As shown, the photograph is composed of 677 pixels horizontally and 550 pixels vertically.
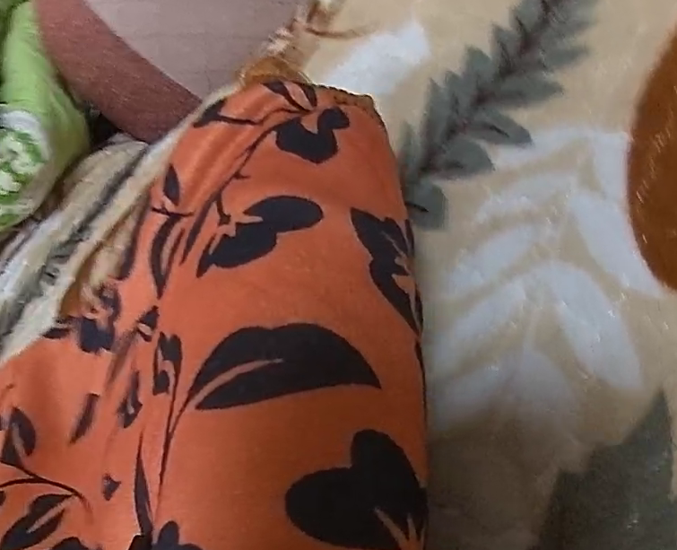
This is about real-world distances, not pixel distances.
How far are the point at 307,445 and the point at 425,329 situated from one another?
0.094 meters

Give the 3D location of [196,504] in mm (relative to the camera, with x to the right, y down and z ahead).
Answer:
(-23, 37, 81)

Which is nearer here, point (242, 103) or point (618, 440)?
point (618, 440)

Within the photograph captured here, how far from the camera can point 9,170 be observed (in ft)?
1.298

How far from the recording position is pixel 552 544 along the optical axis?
0.385 feet

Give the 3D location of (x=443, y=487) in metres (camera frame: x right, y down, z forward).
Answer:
(0.030, 0.057, 0.143)

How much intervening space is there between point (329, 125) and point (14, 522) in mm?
169

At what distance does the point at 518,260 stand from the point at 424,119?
0.281 ft

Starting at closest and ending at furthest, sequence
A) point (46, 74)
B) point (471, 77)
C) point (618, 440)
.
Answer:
1. point (618, 440)
2. point (471, 77)
3. point (46, 74)

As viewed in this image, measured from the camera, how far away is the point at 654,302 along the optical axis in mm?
134

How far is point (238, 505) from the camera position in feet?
0.259

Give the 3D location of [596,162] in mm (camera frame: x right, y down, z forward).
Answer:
(85, -40, 165)

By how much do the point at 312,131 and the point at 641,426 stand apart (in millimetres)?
116

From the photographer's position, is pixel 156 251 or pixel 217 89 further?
pixel 217 89

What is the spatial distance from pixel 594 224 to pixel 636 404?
57mm

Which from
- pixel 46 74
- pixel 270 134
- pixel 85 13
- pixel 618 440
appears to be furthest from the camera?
pixel 46 74

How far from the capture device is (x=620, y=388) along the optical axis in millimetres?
129

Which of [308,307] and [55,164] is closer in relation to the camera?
[308,307]

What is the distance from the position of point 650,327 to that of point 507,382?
0.044m

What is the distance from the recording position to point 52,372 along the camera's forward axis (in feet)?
0.673

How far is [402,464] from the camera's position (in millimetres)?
94

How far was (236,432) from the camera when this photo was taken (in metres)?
0.087

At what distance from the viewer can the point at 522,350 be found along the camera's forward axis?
0.496ft
